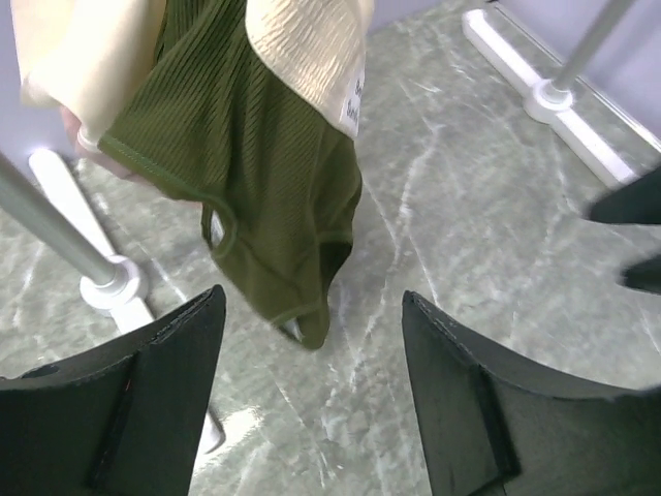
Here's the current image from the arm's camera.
**Does the table located at (423, 238) appear deeper in the image than pixel (368, 380)?**
Yes

**Depth to pixel (429, 436), please. Measure in m. Round it. Answer in a sentence.**
Relative to the camera, pixel (429, 436) sits at a depth of 0.11 meters.

**What's the camera's distance to pixel (457, 257)? Measure in m. Round it. Answer in a sentence.**
The z-distance from the camera to pixel (457, 257) is 0.47 meters.

**Tell me the distance from the camera to pixel (333, 369). Measure in m. Round it. Answer in a sentence.**
From the viewpoint of this photo, pixel (333, 369) is 0.41 meters away.

**Depth-wise, pixel (530, 392) or pixel (237, 350): which comes first? Answer in a sentence.**
Of pixel (530, 392) and pixel (237, 350), nearest the camera position is pixel (530, 392).

